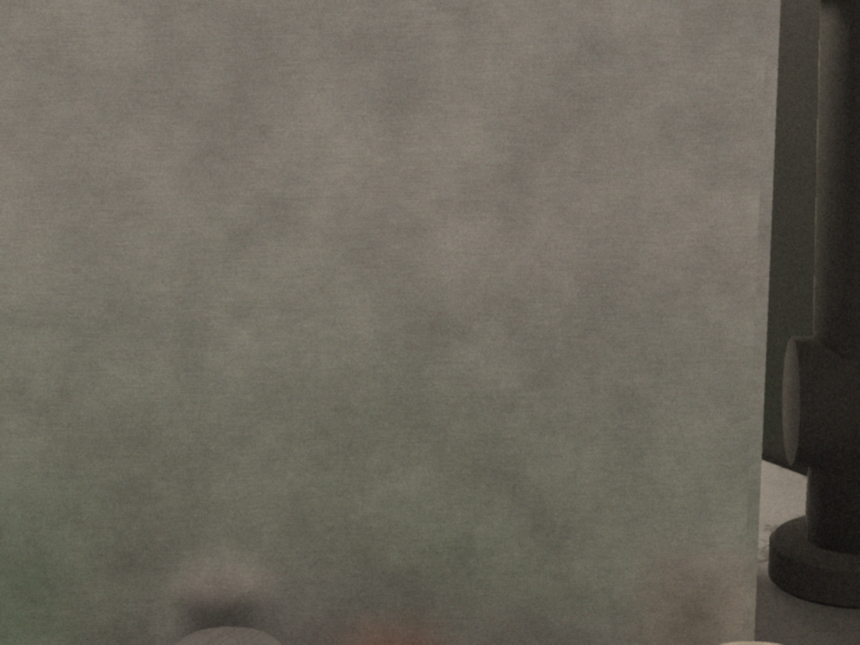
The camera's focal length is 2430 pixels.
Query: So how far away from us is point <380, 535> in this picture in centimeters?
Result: 147 cm
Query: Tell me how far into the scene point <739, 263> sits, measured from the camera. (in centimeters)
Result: 145 cm
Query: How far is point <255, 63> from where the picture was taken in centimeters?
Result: 139 cm
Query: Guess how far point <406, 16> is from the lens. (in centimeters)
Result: 139 cm
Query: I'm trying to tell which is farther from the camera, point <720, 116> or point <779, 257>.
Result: point <779, 257>
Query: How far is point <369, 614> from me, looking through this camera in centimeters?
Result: 148 cm
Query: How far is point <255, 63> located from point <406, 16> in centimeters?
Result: 9 cm
